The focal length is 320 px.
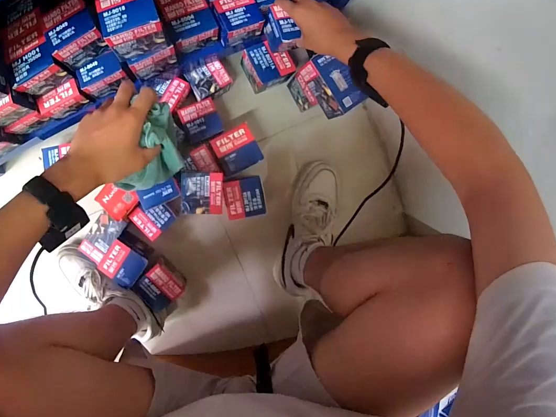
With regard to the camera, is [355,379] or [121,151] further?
[121,151]

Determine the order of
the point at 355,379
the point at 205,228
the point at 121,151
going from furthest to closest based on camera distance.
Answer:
the point at 205,228
the point at 121,151
the point at 355,379

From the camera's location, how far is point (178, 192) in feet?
1.747

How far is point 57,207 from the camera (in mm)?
280

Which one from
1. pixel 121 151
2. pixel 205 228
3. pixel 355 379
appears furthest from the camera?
pixel 205 228

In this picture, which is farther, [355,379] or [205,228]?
[205,228]

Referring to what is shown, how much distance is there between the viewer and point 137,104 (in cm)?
33.9

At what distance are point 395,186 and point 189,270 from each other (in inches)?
20.26

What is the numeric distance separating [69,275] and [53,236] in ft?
1.128

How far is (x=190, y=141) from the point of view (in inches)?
23.23

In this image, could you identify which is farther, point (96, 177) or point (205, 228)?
point (205, 228)

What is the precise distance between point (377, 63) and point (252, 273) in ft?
1.645

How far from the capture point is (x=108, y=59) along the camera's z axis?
0.424 meters

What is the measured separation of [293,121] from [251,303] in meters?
0.411

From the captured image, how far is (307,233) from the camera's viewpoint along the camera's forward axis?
2.012 ft

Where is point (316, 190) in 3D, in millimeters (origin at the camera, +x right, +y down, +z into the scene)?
(80, -35, 662)

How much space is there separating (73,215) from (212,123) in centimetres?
34.7

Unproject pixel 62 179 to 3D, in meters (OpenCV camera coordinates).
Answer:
(-0.218, -0.026, 0.276)

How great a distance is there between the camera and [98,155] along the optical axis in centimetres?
30.3

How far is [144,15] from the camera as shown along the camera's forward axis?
0.331m

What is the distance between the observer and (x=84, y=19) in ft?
1.087

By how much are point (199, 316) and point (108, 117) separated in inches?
19.70

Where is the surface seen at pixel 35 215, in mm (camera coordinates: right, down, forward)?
(-226, 13, 243)
